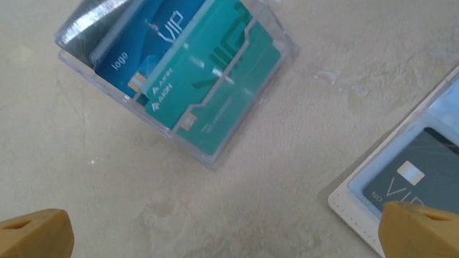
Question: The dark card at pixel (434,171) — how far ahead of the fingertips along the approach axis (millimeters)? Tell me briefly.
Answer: Roughly 64 millimetres.

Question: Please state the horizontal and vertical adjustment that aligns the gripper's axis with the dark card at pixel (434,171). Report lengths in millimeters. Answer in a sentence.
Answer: It's 114 millimetres right and 32 millimetres down in the gripper's frame.

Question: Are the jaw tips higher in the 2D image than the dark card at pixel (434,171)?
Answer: No.

